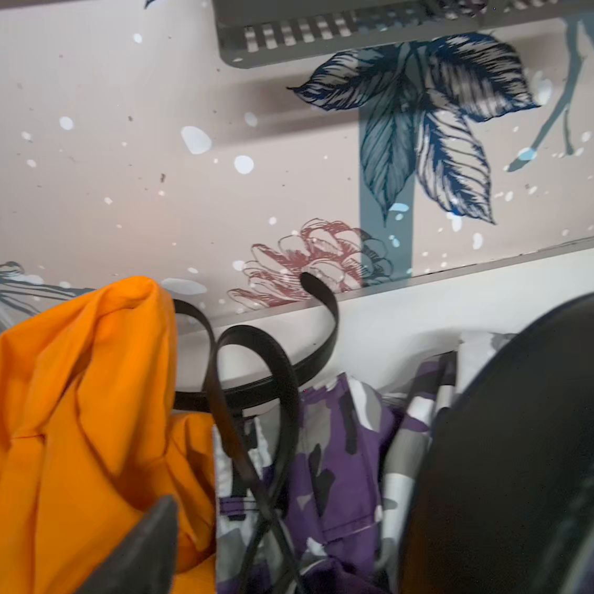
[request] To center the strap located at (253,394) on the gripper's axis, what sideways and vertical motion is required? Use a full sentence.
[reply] Aligning the claw with the strap located at (253,394) in the gripper's own frame takes 6.3 centimetres left and 17.6 centimetres down.
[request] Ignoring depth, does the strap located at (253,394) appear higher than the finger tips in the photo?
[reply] Yes.
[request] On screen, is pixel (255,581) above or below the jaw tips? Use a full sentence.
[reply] In the shot, pixel (255,581) is below the jaw tips.
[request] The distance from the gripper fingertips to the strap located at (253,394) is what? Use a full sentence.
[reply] The distance separating the strap located at (253,394) from the fingertips is 31.7 centimetres.
